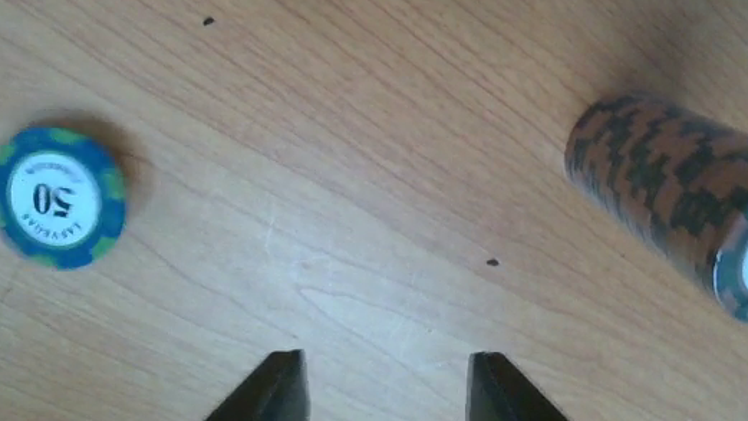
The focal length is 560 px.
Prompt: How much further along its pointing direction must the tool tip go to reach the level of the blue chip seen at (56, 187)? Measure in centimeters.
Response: around 6.4 cm

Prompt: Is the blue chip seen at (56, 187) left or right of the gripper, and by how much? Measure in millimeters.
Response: left by 90 mm

